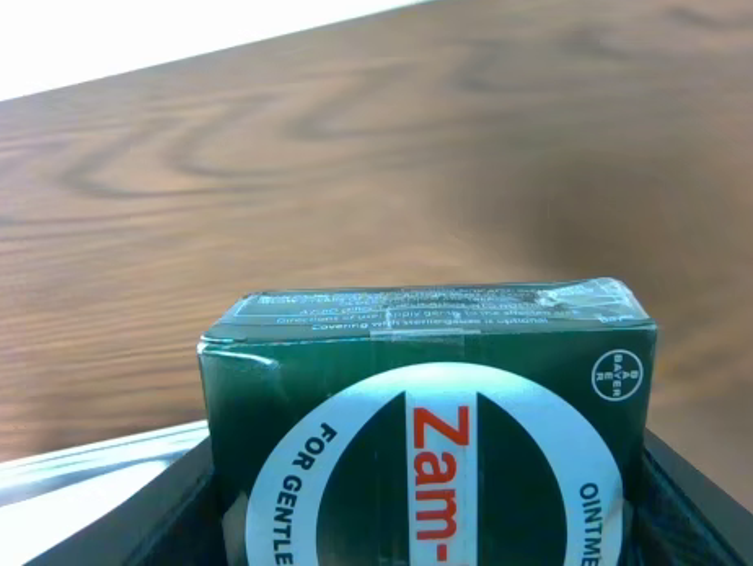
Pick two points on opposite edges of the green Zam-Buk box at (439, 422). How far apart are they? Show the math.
Actual span ≈ 6.1 cm
Edges: (211, 422), (644, 422)
Span in the image = 644 − 211 = 433 px
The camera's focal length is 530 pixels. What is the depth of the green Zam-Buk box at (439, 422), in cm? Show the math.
Distance from the camera = focal length × actual span ÷ span in the image = 530 × 6.1 ÷ 433 = 7.5 cm
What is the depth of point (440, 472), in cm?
7.4
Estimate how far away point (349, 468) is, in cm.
7.4
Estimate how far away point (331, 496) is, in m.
0.07
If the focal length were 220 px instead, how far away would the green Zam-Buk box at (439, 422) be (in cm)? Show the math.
Distance from the camera = focal length × actual span ÷ span in the image = 220 × 6.1 ÷ 433 = 3.1 cm
